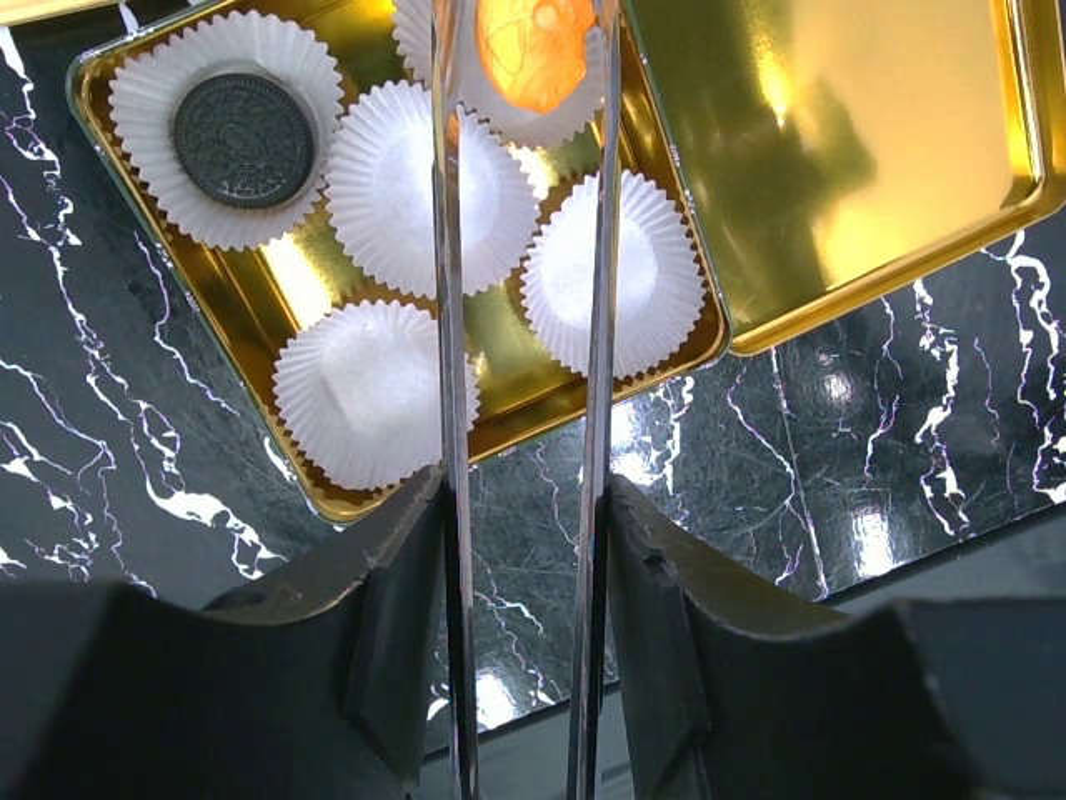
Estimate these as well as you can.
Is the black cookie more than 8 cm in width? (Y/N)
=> N
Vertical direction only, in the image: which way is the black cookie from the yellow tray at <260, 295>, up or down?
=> up
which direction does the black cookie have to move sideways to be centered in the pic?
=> right
